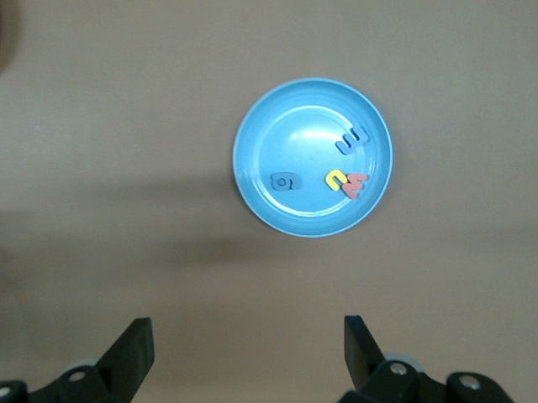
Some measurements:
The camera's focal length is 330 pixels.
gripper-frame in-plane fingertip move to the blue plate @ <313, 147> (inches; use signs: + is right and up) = [+2.7, +4.0]
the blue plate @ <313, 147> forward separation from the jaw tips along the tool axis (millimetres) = 271
